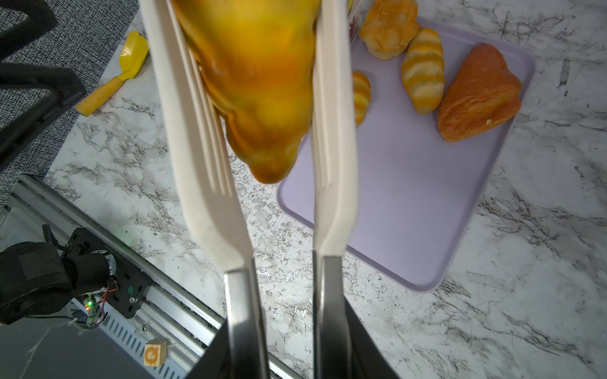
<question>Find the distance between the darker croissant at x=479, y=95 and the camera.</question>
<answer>11.4 in</answer>
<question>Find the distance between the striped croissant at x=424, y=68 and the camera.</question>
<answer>12.4 in</answer>
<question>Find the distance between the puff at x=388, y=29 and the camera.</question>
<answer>12.8 in</answer>
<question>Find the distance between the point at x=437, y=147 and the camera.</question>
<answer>12.8 in</answer>
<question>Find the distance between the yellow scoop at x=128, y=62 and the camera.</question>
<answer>17.9 in</answer>
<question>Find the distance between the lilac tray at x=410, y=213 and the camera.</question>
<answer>12.5 in</answer>
